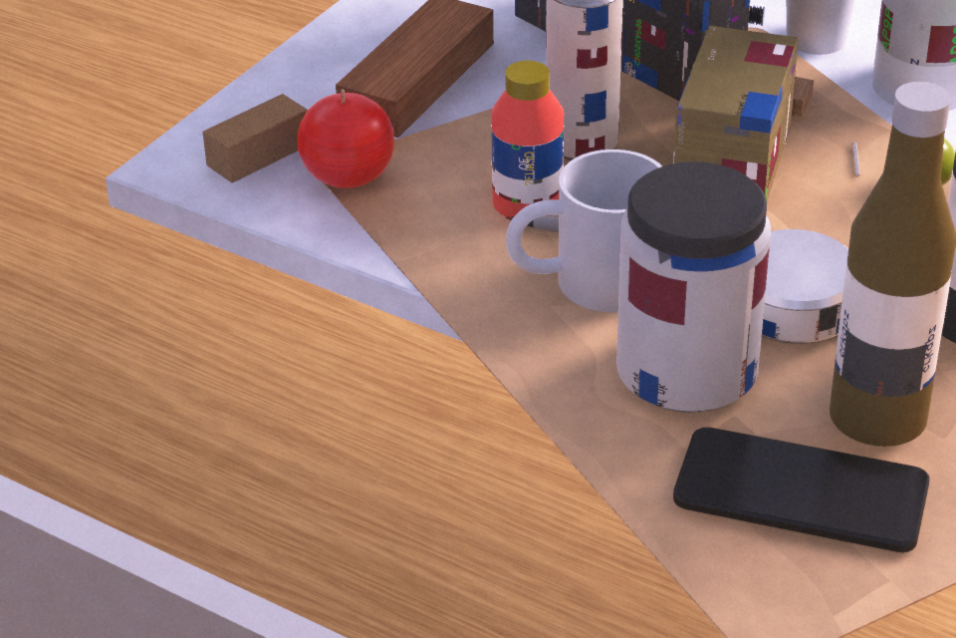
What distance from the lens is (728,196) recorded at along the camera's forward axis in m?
1.216

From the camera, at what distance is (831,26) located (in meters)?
1.579

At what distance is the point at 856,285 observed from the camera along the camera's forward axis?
1184mm

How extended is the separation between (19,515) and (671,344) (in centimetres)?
40.4

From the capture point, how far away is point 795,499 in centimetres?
119.5

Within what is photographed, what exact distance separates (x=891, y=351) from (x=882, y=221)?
0.280 feet

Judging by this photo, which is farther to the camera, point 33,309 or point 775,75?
point 33,309

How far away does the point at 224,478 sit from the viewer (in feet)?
6.963

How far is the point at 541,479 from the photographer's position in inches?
83.19

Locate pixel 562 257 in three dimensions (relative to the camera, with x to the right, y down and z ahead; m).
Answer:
(0.055, -0.040, 1.349)

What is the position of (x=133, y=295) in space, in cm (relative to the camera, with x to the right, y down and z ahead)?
(-39.8, -2.7, 236.6)

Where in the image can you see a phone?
(803, 488)

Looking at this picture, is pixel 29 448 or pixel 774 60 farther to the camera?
pixel 29 448

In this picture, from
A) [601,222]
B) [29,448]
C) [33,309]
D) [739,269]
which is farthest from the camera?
[33,309]

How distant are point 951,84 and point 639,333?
41.6 cm

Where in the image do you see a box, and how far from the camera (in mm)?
(254, 138), 1466 mm

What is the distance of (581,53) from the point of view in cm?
142.3

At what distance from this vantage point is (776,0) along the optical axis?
166.3 cm

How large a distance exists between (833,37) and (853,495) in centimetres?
50.9
